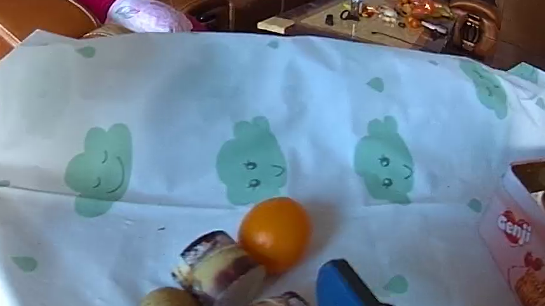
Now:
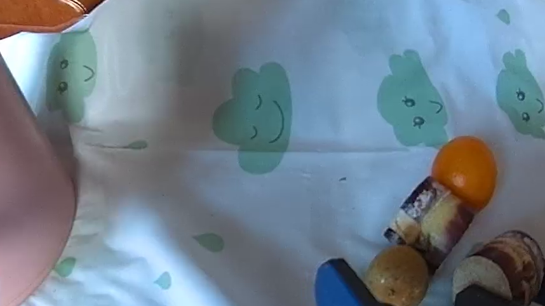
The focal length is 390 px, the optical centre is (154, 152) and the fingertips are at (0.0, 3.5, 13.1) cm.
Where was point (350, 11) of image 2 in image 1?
[207, 80]
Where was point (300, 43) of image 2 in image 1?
[152, 107]
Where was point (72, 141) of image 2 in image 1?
out of view
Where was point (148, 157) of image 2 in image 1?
[6, 193]
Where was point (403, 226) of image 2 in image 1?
[183, 271]
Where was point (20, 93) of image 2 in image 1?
out of view
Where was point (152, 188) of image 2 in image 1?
[0, 218]
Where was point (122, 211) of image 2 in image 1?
out of view
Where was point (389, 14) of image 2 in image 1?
[246, 83]
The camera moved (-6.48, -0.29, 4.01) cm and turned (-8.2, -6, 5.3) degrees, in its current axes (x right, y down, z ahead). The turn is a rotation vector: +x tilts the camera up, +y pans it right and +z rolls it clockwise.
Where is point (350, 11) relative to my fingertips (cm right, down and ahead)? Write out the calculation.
Same point in image 1: (207, 80)
Lens distortion: too large to triangulate
Estimated depth ≈ 20.7 cm
Right of the camera ≈ 12.1 cm
Down from the camera ≈ -8.7 cm
From the fingertips = (right, down, depth) − fingertips = (12.1, -8.7, 20.7) − (0.0, 3.5, 13.1) = (12.1, -12.2, 7.6) cm
Between the fingers? no
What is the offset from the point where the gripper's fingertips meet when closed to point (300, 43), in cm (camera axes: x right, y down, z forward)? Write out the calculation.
Same point in image 1: (152, 107)
Lens distortion: too large to triangulate
Estimated depth ≈ 20.7 cm
Right of the camera ≈ 8.5 cm
Down from the camera ≈ -6.3 cm
From the fingertips = (right, down, depth) − fingertips = (8.5, -6.3, 20.7) − (0.0, 3.5, 13.1) = (8.5, -9.8, 7.6) cm
Between the fingers? no
